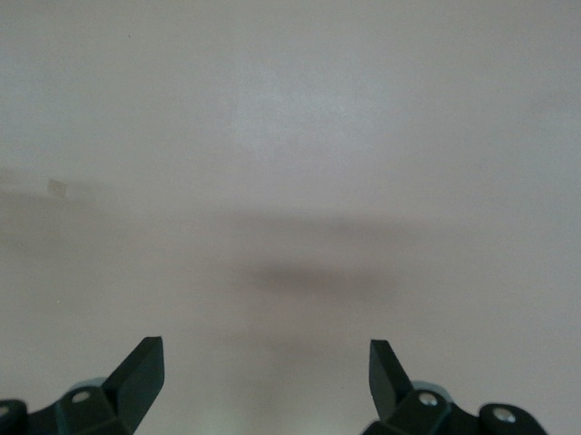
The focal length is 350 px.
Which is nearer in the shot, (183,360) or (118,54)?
(118,54)

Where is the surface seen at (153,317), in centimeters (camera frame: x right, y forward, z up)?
(-23.4, 58.9, -16.7)

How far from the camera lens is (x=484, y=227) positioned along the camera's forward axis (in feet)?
1.767

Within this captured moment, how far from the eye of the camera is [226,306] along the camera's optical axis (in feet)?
1.901

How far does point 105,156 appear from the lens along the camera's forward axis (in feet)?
1.799

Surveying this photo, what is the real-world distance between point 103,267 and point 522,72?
27.97 inches

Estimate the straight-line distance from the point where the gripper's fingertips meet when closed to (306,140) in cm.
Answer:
40.8

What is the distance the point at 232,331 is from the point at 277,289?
106mm

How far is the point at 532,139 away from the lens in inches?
20.24

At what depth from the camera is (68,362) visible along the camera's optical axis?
611mm

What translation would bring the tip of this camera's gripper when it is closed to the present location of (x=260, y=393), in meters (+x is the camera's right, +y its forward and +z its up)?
(-0.044, 0.439, -0.242)

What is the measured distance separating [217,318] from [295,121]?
342 mm

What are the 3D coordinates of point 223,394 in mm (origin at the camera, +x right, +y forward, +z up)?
(-120, 606, -306)

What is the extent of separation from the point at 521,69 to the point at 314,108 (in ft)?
0.988

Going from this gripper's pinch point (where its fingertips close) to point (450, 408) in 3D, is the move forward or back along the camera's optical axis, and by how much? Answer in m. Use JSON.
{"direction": "back", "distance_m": 0.063}

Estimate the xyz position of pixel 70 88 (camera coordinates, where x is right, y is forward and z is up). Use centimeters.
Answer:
(-34.1, 53.3, 20.1)

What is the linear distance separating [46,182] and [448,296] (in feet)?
2.200

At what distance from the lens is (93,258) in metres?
0.577

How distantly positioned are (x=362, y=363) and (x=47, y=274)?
550 mm

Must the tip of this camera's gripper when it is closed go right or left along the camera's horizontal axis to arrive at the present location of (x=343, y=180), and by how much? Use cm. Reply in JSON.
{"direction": "right", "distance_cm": 8.8}

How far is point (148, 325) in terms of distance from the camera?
59.2 cm

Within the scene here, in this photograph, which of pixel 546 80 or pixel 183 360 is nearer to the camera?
pixel 546 80

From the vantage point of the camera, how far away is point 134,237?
1.863 ft

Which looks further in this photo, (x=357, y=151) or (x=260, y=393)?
(x=260, y=393)

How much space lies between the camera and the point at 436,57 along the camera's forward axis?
1.647ft
